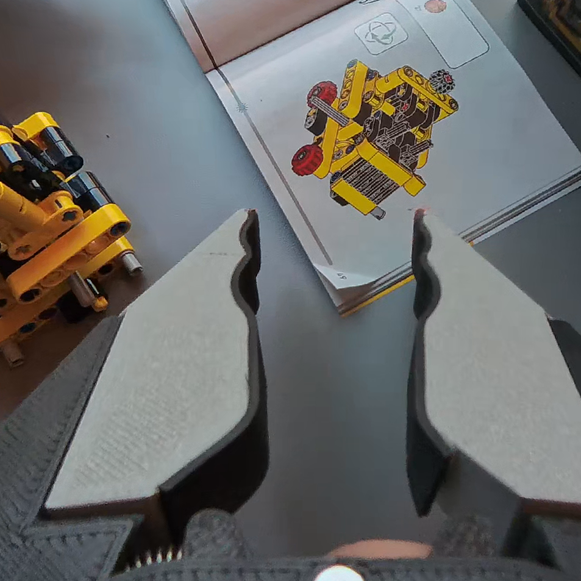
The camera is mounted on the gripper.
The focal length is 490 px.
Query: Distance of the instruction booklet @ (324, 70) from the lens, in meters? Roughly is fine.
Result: 0.18 meters
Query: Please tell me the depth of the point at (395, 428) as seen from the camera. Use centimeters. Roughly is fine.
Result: 15 centimeters
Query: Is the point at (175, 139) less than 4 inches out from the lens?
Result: no
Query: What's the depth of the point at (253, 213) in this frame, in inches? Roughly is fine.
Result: 5 inches
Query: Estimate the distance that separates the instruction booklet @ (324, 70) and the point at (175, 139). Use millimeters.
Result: 65 millimeters
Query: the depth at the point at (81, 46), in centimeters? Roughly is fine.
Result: 22 centimeters
